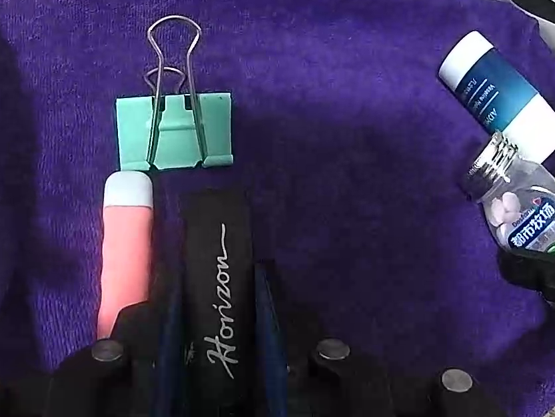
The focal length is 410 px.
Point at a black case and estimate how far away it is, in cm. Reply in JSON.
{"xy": [216, 277], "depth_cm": 11.7}
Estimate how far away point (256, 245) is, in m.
0.137
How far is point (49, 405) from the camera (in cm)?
6.1
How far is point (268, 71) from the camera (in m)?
0.184
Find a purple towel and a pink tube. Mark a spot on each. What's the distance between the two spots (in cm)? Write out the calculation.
Purple towel: at (356, 119), depth ≈ 17.7 cm
Pink tube: at (127, 245), depth ≈ 12.1 cm
Gap in the image plane ≈ 10.1 cm
Depth gap = 17.7 - 12.1 = 5.6 cm
Total distance = sqrt(gap in the image plane^2 + depth gap^2) = sqrt(10.1^2 + 5.6^2) = 11.5 cm
